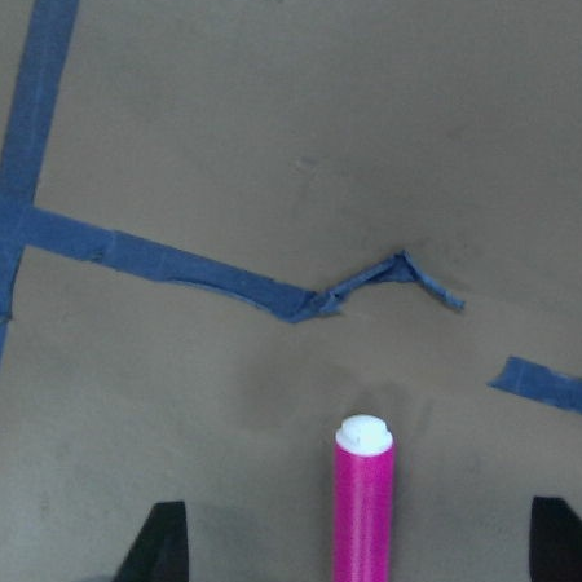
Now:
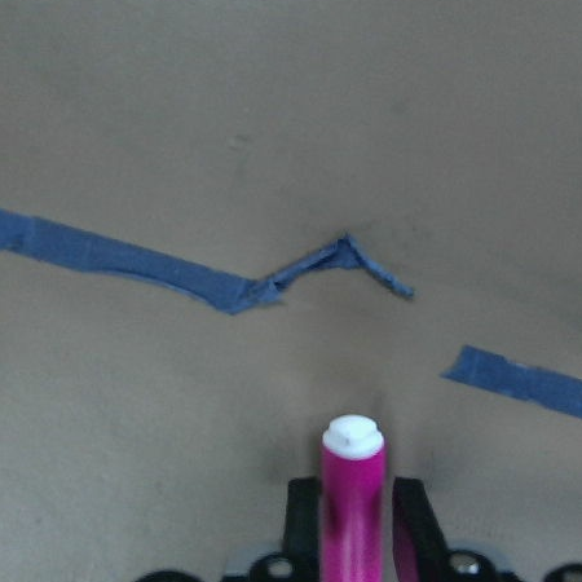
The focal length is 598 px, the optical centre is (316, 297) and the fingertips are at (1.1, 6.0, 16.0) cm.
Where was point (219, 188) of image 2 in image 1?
[285, 206]
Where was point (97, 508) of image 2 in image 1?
[161, 503]
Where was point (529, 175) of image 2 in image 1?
[575, 197]
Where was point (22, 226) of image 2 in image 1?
[104, 240]
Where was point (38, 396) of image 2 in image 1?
[111, 396]
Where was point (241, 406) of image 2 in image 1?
[297, 410]
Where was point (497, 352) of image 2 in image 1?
[541, 363]
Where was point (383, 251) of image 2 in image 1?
[436, 266]
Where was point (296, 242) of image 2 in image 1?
[355, 257]
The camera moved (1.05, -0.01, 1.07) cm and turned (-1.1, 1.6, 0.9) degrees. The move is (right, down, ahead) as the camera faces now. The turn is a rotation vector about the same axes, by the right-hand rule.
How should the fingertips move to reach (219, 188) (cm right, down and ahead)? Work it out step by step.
Same point in image 1: (285, 206)
Lens distortion: small
With the camera's turn undone = (285, 206) rotated by (1.1, -1.6, -0.9) degrees = (267, 195)
Parallax in x = 267 - 219 = 48 px
Pixels from centre = 267 - 316 = -49 px
Depth = (focal length * move right - pixels from centre * move ahead) / parallax = (598 * 1.05 - (-49) * 1.07) / 48 = (627.9 - (-52.43)) / 48 = 680.33 / 48 = 14.2 cm
Right of the camera = (x - centre x) * depth / focal length = (219 - 316) * 14.2 / 598 = -2.3 cm
Down from the camera = (y - centre y) * depth / focal length = (188 - 297) * 14.2 / 598 = -2.6 cm
Offset = (right, down, depth) - fingertips = (-2.3, -2.6, 14.2) - (1.1, 6.0, 16.0) = (-3.4, -8.6, -1.8) cm
If I closed now, would that point be between the fingertips? no
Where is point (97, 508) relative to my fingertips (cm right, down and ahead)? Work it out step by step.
Same point in image 1: (161, 503)
Lens distortion: small
With the camera's turn undone = (161, 503) rotated by (1.1, -1.6, -0.9) degrees = (147, 494)
Parallax in x = 147 - 97 = 50 px
Pixels from centre = 147 - 316 = -169 px
Depth = (focal length * move right - pixels from centre * move ahead) / parallax = (598 * 1.05 - (-169) * 1.07) / 50 = (627.9 - (-180.83)) / 50 = 808.73 / 50 = 16.2 cm
Right of the camera = (x - centre x) * depth / focal length = (97 - 316) * 16.2 / 598 = -5.9 cm
Down from the camera = (y - centre y) * depth / focal length = (508 - 297) * 16.2 / 598 = 5.7 cm
Offset = (right, down, depth) - fingertips = (-5.9, 5.7, 16.2) - (1.1, 6.0, 16.0) = (-7.0, -0.3, 0.2) cm
If I closed now, would that point be between the fingertips? no
